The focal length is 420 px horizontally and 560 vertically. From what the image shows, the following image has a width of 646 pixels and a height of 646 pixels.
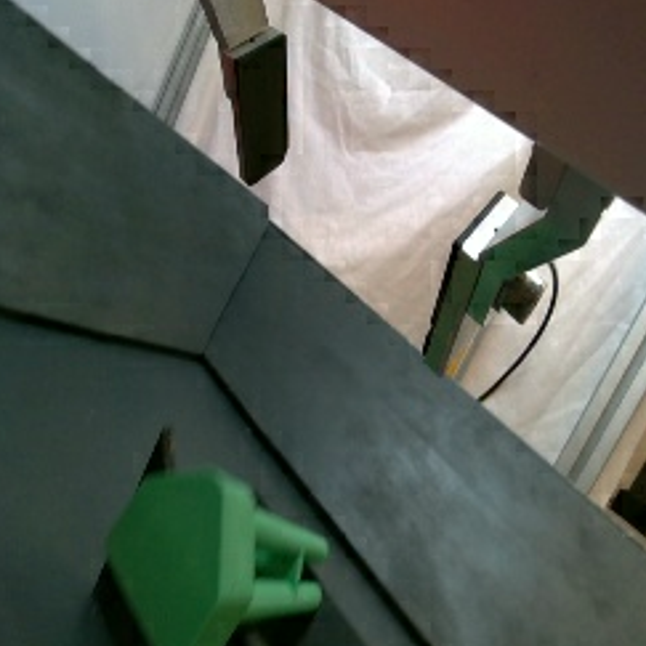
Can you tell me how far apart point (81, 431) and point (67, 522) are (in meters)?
0.070

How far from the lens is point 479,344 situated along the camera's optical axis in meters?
0.577

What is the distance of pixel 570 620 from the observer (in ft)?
1.142

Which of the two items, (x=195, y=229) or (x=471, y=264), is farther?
(x=195, y=229)

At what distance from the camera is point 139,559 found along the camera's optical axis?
0.125m

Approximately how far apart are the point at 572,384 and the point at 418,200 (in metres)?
0.287

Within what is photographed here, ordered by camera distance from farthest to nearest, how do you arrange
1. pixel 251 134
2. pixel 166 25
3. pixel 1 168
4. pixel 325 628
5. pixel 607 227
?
pixel 166 25 > pixel 607 227 > pixel 1 168 > pixel 325 628 > pixel 251 134

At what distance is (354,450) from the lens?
1.412ft

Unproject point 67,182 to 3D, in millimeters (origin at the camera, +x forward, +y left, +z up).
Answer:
(374, 233, 97)

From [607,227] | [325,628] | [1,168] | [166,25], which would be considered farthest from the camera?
[166,25]

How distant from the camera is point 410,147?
68.7 cm

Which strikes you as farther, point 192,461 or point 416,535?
point 416,535

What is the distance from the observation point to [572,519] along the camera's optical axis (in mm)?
398

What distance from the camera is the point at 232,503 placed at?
0.421 feet

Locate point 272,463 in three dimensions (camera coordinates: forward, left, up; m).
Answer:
(0.425, 0.052, -0.108)

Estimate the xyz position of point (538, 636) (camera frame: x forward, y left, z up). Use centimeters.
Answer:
(34.0, -17.7, -19.4)

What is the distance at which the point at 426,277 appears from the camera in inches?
24.10

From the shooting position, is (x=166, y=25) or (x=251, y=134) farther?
(x=166, y=25)

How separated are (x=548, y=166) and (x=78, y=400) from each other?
322 mm

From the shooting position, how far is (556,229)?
95 millimetres

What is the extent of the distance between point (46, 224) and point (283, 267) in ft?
0.968

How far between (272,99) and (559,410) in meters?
0.506

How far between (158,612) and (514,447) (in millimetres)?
409
